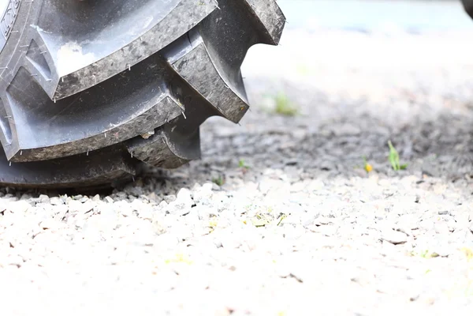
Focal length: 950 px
Along the camera's viewing axis, the tread block at (89,113) is 118.8 cm out.
Measured from the camera, the green sprout at (395,158) is 157.1 cm away.
From where the picture was taken, the spot at pixel (219,30) is about 118.7 cm away.
In camera coordinates, the spot at pixel (70,268) has a depth of 109.1 cm.
Along the camera's viewing axis, the spot at pixel (363,246) is 113.4 cm out.
The range from the camera to the spot at pixel (410,251) is 113.0 cm.
